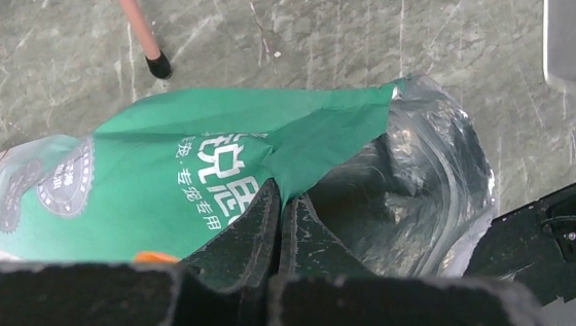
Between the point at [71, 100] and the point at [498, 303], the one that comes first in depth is the point at [498, 303].
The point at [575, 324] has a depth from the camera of 52.2 cm.
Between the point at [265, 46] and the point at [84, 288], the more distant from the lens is the point at [265, 46].
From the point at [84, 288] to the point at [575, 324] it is 63.2 cm.
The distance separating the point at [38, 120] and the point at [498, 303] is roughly 46.9 cm.
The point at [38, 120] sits 42.6 cm from the camera.
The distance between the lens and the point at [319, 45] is 47.2 cm.
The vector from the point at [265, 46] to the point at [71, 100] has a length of 19.7 cm.
